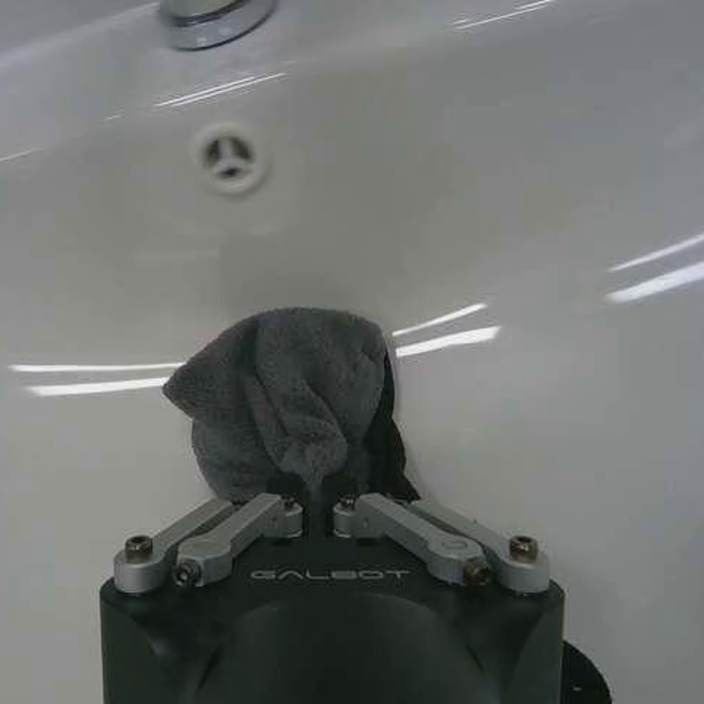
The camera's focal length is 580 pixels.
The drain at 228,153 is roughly 1in across.
